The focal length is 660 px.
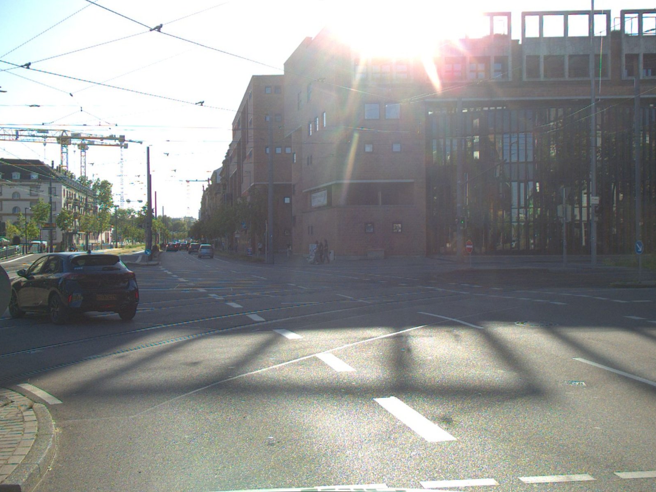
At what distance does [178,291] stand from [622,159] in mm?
43695

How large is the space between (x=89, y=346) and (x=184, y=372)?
11.3 ft

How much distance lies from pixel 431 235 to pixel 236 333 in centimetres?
4687

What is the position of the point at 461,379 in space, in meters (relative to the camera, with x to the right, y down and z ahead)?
(1.51, 1.43, 7.49)

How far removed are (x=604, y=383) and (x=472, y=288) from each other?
1440cm

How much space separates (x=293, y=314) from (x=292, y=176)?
58.6m

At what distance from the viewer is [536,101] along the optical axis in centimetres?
5807

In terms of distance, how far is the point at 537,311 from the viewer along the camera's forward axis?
14.0 m

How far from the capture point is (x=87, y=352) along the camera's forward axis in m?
10.2

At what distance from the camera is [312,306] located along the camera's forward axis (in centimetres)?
1652

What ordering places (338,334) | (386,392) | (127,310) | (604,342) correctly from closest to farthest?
(386,392) < (604,342) < (338,334) < (127,310)

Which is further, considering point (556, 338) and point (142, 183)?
point (142, 183)

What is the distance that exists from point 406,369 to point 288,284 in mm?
16775

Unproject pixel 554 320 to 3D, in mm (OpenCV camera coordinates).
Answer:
(4366, 1356, 12815)

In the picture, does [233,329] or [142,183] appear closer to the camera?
[233,329]

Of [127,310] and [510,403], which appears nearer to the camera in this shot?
[510,403]

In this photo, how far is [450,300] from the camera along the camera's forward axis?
17481 mm

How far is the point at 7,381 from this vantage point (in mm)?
7974

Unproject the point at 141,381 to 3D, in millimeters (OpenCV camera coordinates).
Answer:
(-2141, 1487, 7584)

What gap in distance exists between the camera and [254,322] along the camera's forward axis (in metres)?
13.8

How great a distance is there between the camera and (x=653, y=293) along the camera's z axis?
17.9 m

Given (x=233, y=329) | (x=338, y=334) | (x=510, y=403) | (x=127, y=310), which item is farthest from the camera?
(x=127, y=310)

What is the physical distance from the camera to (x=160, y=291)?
22.6 metres
